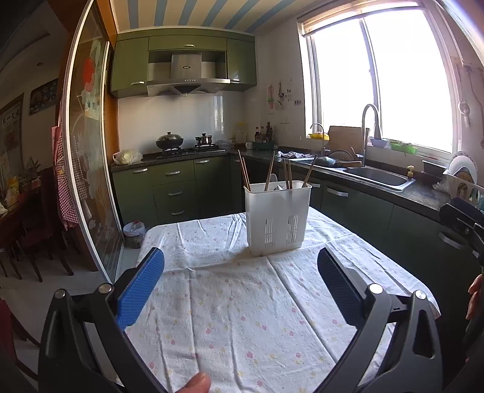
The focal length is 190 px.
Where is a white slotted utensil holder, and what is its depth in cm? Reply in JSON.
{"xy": [277, 217], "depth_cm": 39.3}
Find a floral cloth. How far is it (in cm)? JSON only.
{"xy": [235, 308], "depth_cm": 27.9}
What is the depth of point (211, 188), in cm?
205.0
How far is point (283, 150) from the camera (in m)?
1.904
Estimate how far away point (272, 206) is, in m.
0.380
